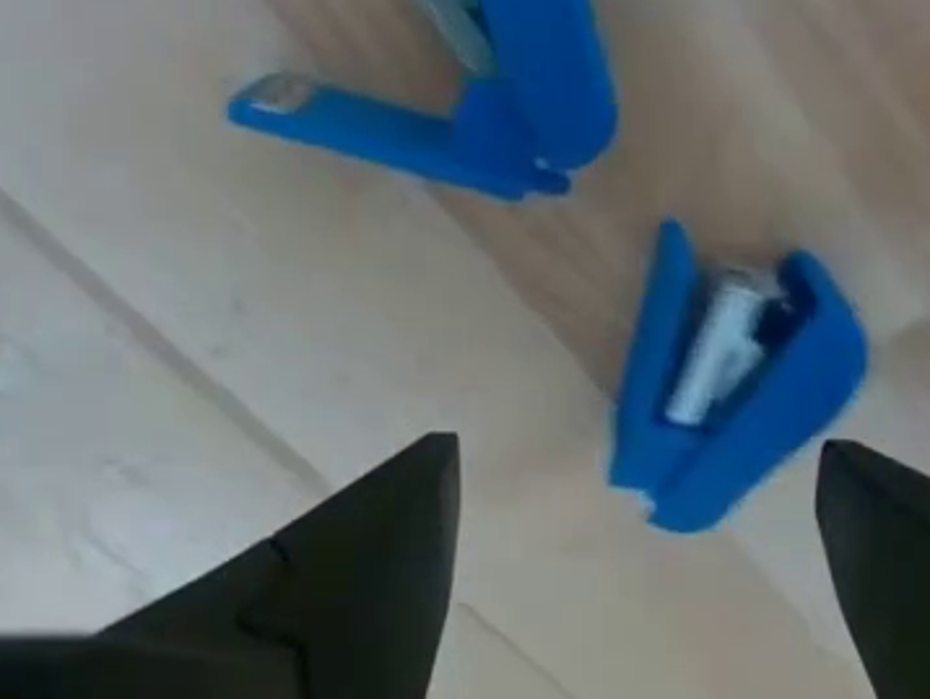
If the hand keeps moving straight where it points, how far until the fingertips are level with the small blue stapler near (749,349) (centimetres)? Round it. 1 cm
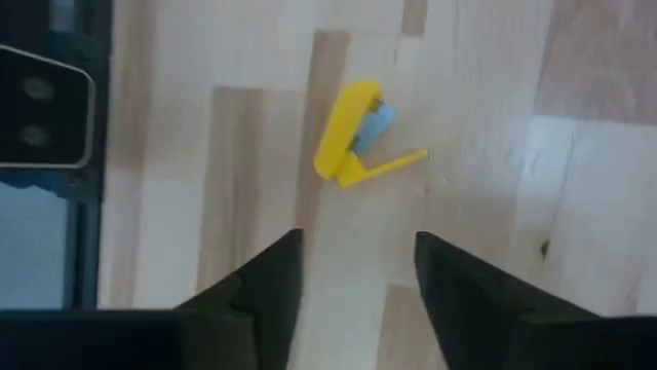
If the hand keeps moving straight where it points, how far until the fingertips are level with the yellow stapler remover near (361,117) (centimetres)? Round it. 3 cm
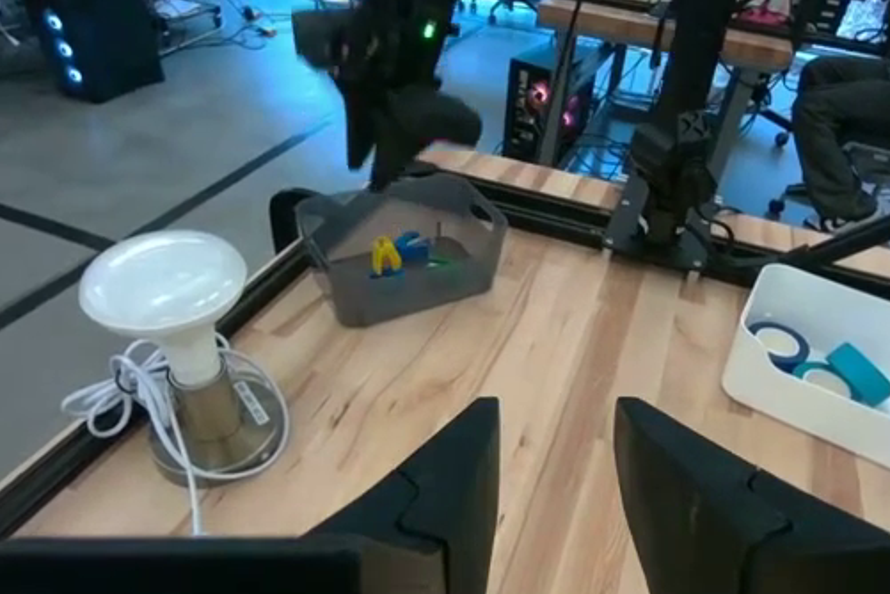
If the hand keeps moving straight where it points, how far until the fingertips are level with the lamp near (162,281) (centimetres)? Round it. 24 cm
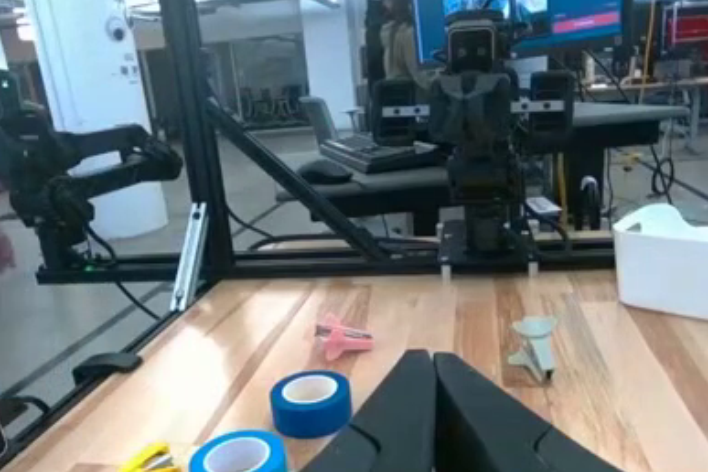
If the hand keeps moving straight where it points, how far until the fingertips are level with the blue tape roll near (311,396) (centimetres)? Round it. 31 cm
